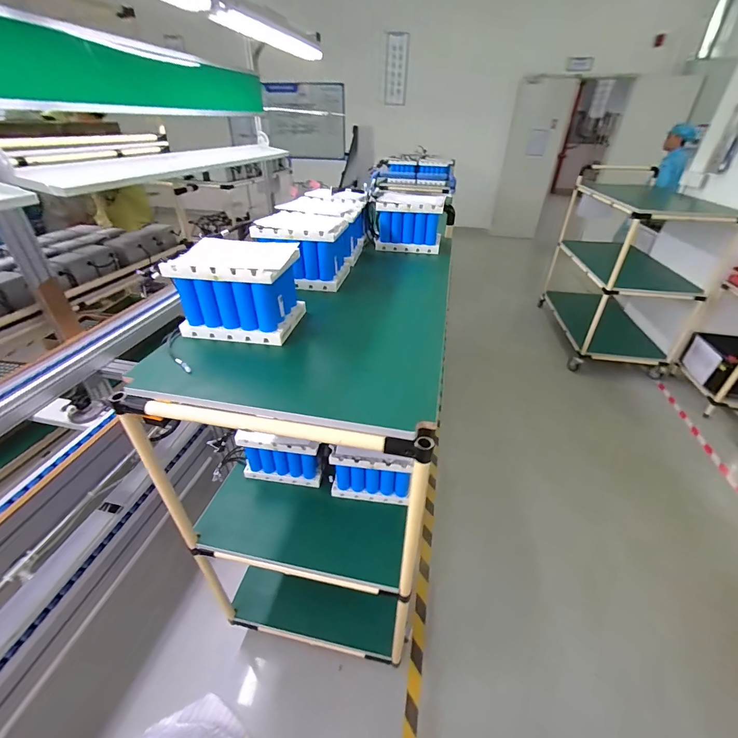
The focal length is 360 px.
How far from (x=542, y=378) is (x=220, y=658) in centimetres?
227.7

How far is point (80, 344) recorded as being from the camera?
1.30m

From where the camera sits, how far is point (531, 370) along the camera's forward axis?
2534 mm

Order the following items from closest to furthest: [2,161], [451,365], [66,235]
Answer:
[2,161]
[66,235]
[451,365]

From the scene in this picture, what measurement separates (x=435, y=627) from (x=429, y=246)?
1.41 meters

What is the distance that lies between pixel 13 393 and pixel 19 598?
1.898 ft

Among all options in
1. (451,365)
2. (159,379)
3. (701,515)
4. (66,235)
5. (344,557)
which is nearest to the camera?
(159,379)

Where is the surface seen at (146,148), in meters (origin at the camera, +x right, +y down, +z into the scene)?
(-1.193, -1.180, 1.919)

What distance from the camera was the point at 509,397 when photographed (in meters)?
2.30

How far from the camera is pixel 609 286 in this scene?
2.30 meters

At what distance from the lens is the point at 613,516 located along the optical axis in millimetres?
1662

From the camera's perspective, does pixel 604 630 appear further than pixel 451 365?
No

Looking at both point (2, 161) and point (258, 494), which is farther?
point (2, 161)

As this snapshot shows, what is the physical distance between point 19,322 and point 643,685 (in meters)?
2.21

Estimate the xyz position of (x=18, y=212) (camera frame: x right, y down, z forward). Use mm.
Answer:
(-1234, -551, 1262)

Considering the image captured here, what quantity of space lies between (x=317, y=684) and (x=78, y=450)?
1.04 meters

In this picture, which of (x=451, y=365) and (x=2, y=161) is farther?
(x=451, y=365)

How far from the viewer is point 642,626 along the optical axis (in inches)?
47.02

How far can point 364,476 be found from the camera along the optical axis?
1002 mm

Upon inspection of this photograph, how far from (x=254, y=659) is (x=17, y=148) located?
2099 millimetres

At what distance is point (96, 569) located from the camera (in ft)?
3.32

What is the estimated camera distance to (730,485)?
187.7 cm

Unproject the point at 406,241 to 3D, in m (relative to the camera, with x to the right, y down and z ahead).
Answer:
(0.139, -0.478, 1.344)
